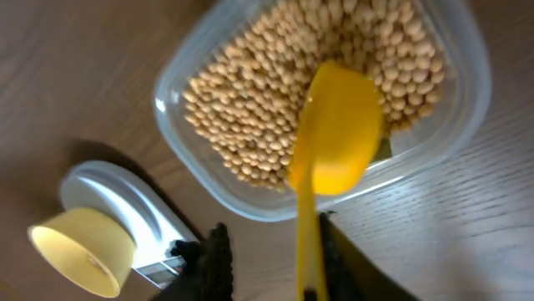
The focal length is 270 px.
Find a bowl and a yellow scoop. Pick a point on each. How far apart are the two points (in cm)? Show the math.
Bowl: at (83, 246), depth: about 27.5 cm
Yellow scoop: at (339, 125), depth: about 11.7 cm
Gap in the image plane: about 24.4 cm
Depth gap = 27.5 - 11.7 = 15.8 cm
Distance = sqrt(gap in the image plane^2 + depth gap^2) = sqrt(24.4^2 + 15.8^2) = 29.1 cm
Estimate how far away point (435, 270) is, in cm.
24.6
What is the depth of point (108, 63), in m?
0.26
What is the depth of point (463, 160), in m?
0.19
